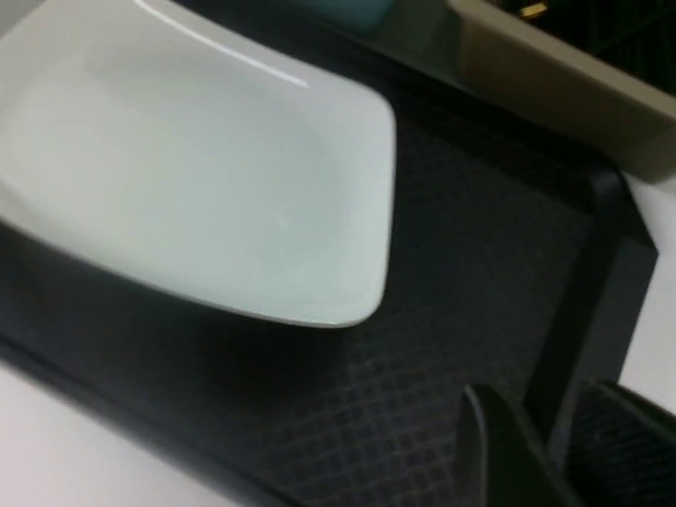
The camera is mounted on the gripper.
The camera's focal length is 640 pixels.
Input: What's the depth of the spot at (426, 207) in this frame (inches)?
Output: Around 17.3 inches
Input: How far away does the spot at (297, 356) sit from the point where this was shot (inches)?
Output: Around 14.9 inches
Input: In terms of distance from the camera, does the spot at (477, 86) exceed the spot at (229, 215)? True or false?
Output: True
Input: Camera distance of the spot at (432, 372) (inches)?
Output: Around 15.3 inches
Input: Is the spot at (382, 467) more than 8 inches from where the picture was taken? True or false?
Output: True
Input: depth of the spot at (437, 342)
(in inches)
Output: Around 15.6 inches
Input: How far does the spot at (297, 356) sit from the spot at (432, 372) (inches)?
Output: Around 3.2 inches
